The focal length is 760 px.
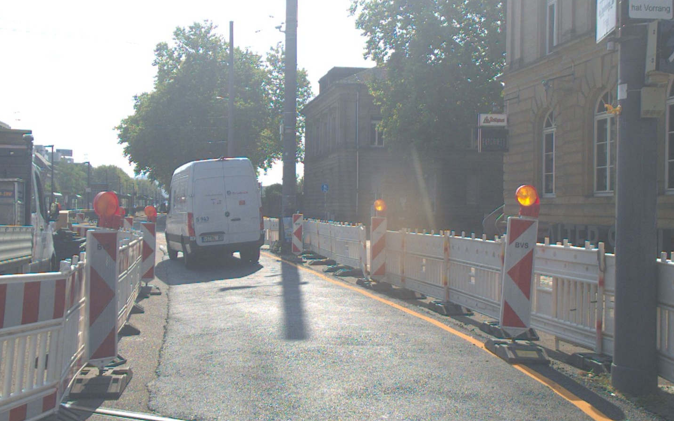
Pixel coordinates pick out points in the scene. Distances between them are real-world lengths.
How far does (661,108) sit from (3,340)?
17177mm

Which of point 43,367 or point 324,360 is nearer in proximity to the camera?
point 43,367

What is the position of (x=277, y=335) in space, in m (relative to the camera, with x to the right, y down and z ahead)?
(-0.67, 1.33, 8.51)

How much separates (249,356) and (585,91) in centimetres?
1629

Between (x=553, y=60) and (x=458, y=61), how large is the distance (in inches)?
795

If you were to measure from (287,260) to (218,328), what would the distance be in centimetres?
1075

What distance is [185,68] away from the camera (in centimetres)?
7257

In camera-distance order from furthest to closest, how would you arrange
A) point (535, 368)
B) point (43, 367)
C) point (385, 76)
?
point (385, 76) > point (535, 368) > point (43, 367)

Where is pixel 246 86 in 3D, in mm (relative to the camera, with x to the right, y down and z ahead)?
(-8463, -11148, 71416)

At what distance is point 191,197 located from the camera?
18.6 m

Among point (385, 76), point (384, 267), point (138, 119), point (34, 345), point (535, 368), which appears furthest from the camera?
point (138, 119)

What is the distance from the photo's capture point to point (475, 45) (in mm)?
47254

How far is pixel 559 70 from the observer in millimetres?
23724

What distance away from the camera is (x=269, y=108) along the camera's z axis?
69316 millimetres

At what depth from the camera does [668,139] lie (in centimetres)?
1824

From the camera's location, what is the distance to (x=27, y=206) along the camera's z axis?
10417 millimetres

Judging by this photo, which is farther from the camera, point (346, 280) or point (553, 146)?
point (553, 146)

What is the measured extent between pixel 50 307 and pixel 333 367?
2.83m

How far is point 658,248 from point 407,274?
7266mm

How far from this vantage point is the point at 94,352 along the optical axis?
20.7ft

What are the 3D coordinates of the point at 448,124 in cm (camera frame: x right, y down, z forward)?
(665, -491, 4561)

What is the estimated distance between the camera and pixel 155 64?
71545mm

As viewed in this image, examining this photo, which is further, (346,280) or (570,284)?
(346,280)
